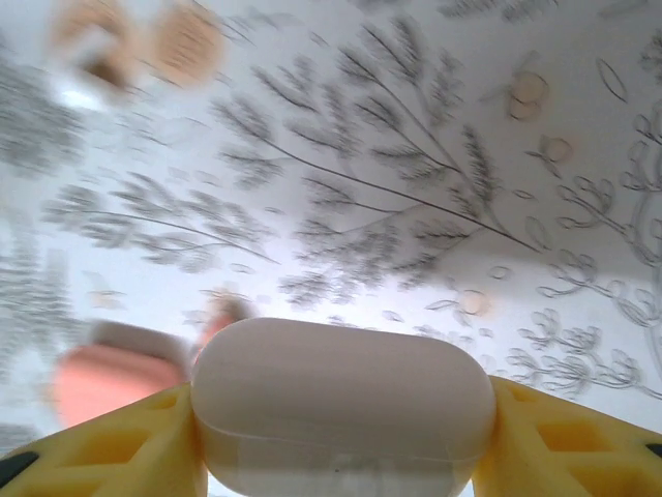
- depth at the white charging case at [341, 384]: 0.069 m
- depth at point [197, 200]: 0.158 m
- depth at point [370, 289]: 0.147 m
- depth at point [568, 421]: 0.070 m
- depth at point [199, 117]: 0.151 m
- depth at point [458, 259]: 0.136 m
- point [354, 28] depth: 0.130 m
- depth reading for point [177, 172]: 0.158 m
